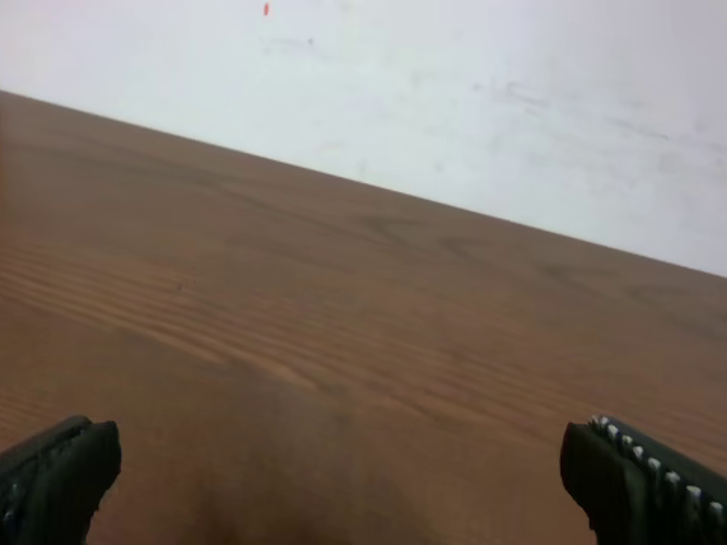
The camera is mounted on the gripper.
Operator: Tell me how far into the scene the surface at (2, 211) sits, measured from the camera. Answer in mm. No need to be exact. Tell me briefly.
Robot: Looking through the camera, the surface at (2, 211) is about 400 millimetres away.
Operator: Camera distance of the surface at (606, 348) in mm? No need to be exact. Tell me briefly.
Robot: From where the picture was taken, the surface at (606, 348) is about 431 millimetres away.
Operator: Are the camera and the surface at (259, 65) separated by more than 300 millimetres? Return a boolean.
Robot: true
